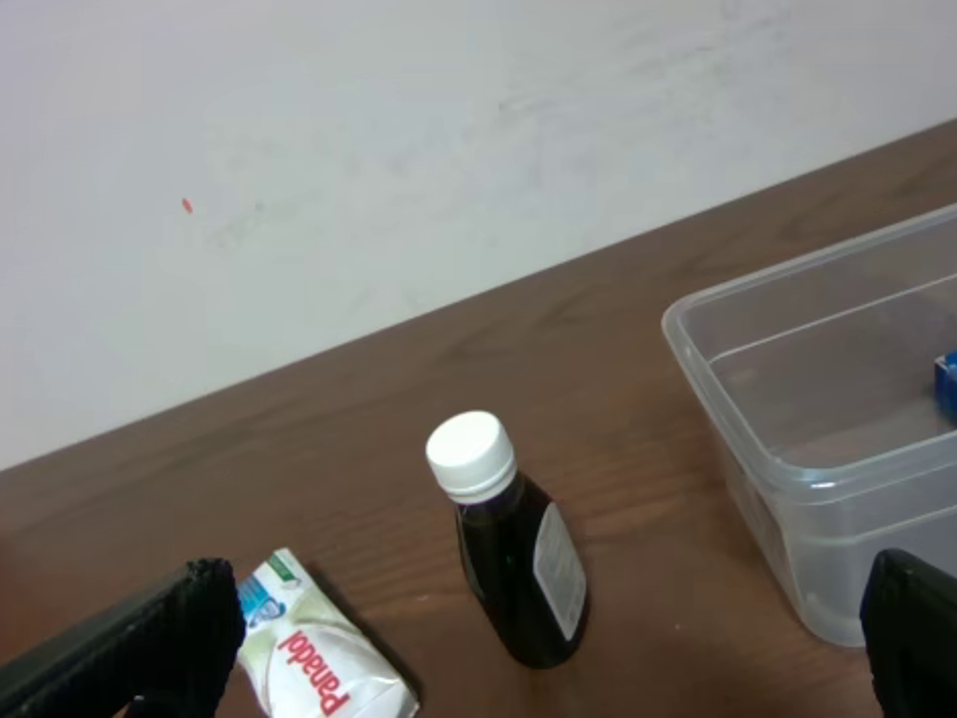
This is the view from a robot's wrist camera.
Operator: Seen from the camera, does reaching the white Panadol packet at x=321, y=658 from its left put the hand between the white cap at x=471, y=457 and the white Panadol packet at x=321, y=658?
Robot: no
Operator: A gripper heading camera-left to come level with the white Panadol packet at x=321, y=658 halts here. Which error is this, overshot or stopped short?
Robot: stopped short
